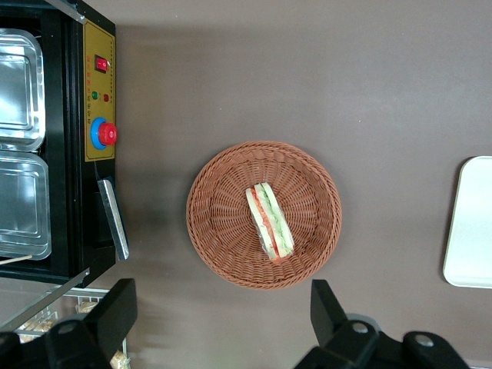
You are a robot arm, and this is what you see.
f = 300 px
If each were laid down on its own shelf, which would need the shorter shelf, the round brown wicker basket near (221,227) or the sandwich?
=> the sandwich
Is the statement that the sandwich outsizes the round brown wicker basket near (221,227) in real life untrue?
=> yes
